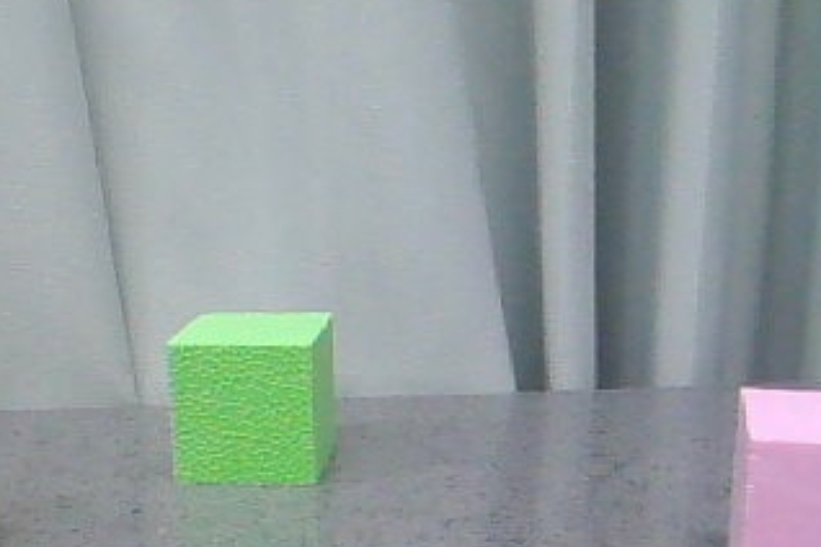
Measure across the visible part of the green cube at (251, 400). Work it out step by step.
Physical size ~ 7.4 cm
Endpoints: (251, 313), (251, 483)
Size in the image = 483 - 313 = 170 px
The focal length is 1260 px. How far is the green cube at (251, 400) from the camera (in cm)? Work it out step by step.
Depth = focal length * physical size / size in the image = 1260 * 7.4 / 170 = 54.8 cm
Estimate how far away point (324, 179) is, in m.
0.635
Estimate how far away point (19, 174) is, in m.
0.619
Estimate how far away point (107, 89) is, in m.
0.627
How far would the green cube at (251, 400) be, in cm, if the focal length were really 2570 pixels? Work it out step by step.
Depth = focal length * physical size / size in the image = 2570 * 7.4 / 170 = 111.9 cm
